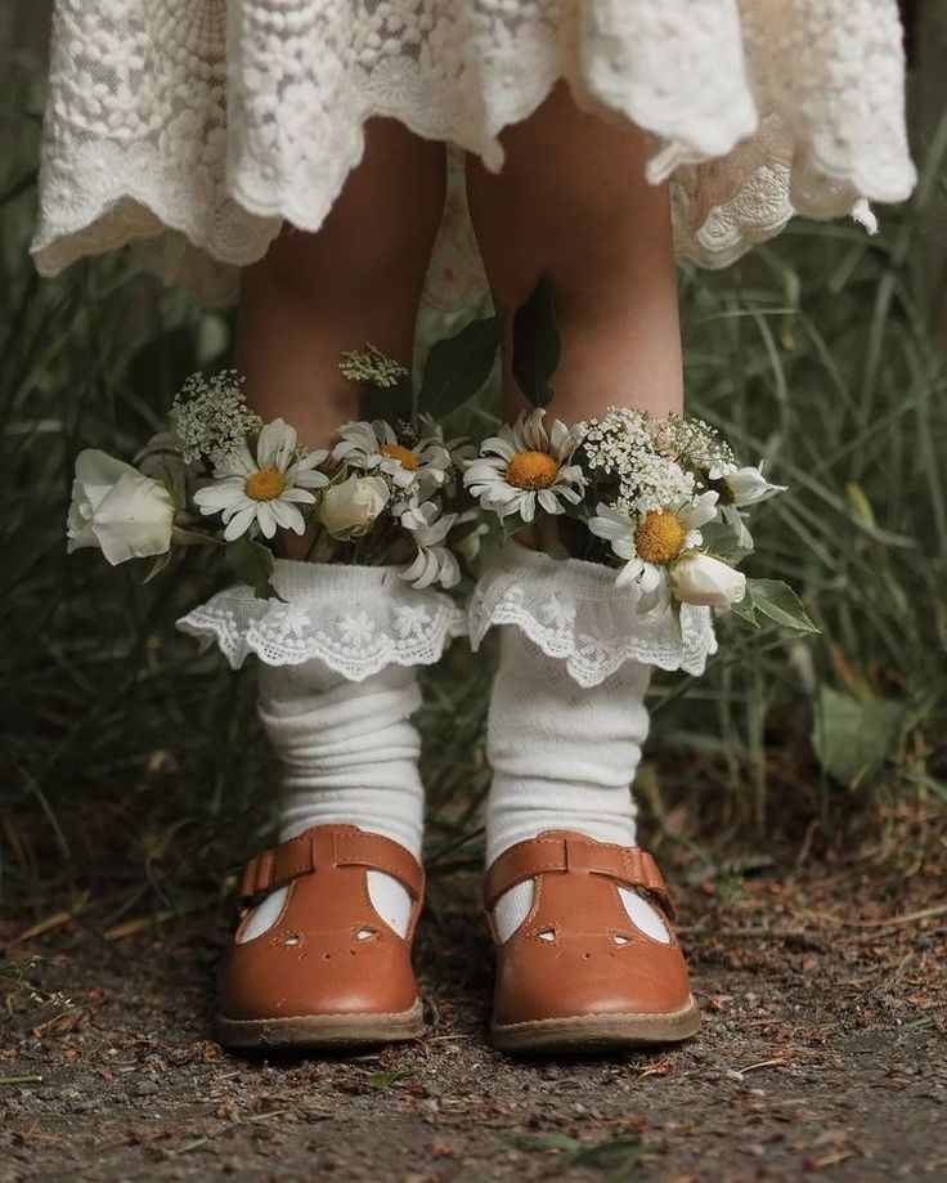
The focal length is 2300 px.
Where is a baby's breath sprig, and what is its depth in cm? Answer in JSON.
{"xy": [633, 461], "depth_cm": 72.1}
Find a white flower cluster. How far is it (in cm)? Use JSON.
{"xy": [279, 491], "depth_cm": 73.8}
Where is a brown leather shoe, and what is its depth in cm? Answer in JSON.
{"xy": [323, 949], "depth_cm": 72.3}
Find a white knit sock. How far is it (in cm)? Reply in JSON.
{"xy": [561, 762], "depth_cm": 74.8}
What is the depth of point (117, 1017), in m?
0.76
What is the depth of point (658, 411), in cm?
73.6
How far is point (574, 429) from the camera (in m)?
0.73
